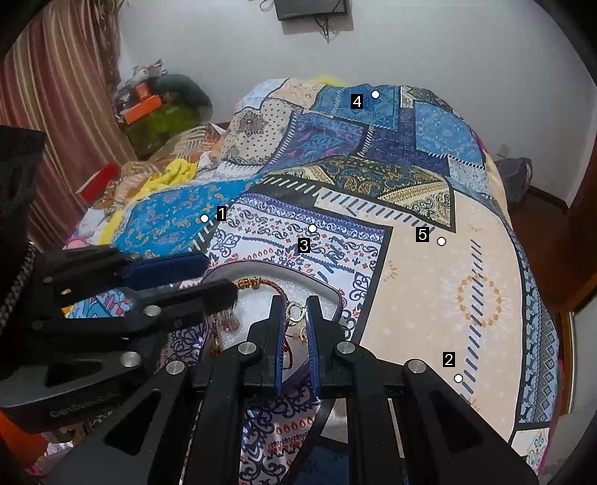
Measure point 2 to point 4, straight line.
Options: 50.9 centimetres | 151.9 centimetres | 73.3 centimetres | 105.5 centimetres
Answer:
73.3 centimetres
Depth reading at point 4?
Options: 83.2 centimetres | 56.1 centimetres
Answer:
56.1 centimetres
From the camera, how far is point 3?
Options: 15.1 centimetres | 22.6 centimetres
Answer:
22.6 centimetres
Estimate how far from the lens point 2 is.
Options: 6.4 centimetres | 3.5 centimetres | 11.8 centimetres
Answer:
11.8 centimetres
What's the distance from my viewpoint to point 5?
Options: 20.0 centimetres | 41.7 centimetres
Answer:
20.0 centimetres
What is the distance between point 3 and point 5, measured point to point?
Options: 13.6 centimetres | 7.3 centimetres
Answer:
13.6 centimetres
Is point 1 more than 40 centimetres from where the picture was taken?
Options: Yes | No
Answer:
No
